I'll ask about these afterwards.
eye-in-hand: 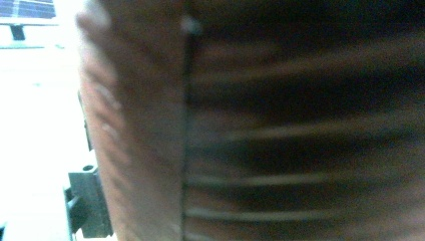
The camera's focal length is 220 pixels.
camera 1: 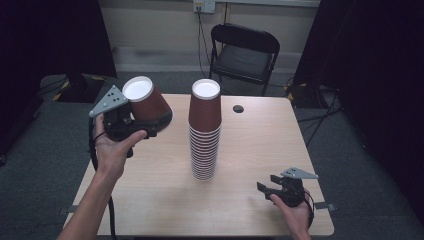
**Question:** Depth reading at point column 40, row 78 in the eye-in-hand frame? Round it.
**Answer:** 121cm

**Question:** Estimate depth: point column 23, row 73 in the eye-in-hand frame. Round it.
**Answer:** 116cm

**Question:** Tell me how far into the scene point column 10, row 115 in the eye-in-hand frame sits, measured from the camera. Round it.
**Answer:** 112cm

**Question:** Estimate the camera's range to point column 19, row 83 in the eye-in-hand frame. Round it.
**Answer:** 115cm

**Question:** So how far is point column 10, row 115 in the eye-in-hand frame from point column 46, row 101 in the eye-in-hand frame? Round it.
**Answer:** 17cm

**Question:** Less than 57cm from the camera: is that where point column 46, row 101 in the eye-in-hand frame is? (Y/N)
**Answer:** N

